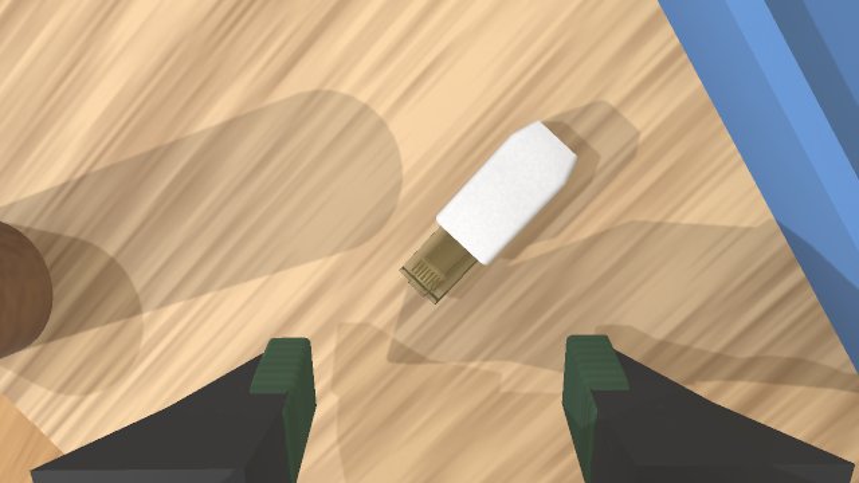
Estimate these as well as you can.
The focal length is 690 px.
Operator: Is it a move to the right to line the TCP up with the plug?
Robot: Yep
Operator: Is the spot at x=373, y=236 beyond where the jaws end up after a 10 millimeters advance along their pointing direction?
Robot: Yep
Operator: On which side, left or right, of the fingers is the spot at x=712, y=141?
Robot: Right, I think.
Operator: Is the spot at x=373, y=236 left or right of the robot hand?
Robot: It's left for the spot at x=373, y=236.
Operator: For a straight-on approach to the spot at x=15, y=158, what lateral and vertical repositioning does the gripper need first?
Robot: The move is 110 millimeters to the left and 38 millimeters up.
Operator: tcp to the spot at x=712, y=141 along the approach axis, how far
Robot: The spot at x=712, y=141: 20 millimeters.
Operator: In gripper-forward terms, how far away is the plug from the tips?
Robot: Around 9 millimeters forward.
